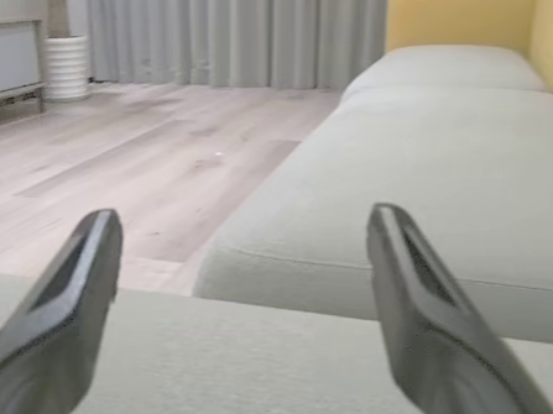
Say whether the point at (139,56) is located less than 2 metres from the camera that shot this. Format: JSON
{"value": false}
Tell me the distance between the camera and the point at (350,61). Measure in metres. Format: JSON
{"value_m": 3.79}
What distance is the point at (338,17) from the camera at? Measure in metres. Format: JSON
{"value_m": 3.73}
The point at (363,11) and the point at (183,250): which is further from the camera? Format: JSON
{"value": "point at (363,11)"}
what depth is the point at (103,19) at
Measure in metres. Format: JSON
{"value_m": 4.11}
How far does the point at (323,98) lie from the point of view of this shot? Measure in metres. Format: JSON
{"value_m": 3.49}
